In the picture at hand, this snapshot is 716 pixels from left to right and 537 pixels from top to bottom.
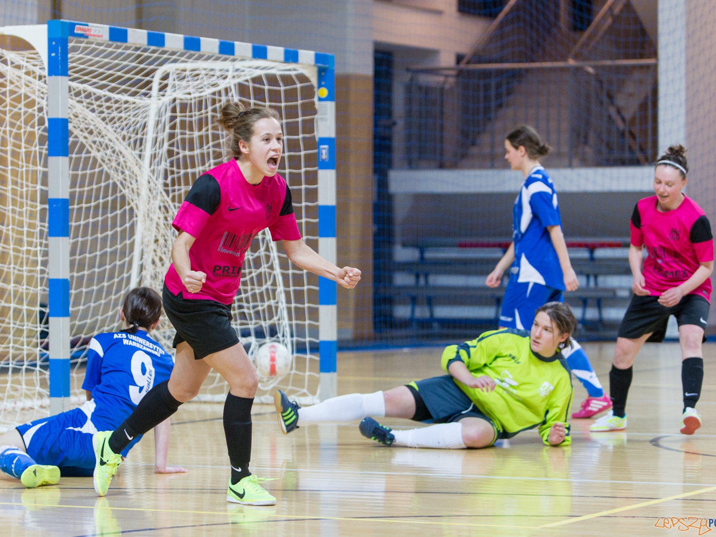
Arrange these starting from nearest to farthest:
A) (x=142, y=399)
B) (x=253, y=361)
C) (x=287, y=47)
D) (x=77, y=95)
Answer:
(x=142, y=399), (x=253, y=361), (x=77, y=95), (x=287, y=47)

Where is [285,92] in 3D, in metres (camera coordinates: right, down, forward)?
(-0.77, -1.86, 19.23)

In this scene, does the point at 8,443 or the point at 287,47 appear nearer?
the point at 8,443

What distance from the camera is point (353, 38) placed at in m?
20.4

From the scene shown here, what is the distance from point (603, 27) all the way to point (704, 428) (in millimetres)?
15616

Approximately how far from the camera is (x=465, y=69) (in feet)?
75.4

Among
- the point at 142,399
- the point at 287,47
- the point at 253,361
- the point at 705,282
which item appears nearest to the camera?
the point at 142,399

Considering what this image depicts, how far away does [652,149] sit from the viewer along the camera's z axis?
2293cm

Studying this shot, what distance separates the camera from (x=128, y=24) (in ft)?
55.9

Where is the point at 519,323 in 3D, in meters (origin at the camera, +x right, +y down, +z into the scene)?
(0.84, 0.29, 9.42)

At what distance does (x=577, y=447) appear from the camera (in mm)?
8339

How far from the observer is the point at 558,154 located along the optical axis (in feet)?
75.6

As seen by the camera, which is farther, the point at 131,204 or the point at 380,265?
the point at 380,265

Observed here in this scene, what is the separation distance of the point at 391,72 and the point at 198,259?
17.5 meters

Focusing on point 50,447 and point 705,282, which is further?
point 705,282

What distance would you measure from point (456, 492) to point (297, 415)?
167cm

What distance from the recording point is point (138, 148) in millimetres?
12355

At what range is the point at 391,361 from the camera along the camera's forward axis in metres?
16.5

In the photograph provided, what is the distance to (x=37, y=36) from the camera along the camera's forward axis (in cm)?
849

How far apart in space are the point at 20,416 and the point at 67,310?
87.5 inches

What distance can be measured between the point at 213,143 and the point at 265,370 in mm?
2920

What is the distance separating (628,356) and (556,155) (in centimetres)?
1422

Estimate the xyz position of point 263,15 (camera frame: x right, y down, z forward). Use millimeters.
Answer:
(-1022, -2734, 19653)
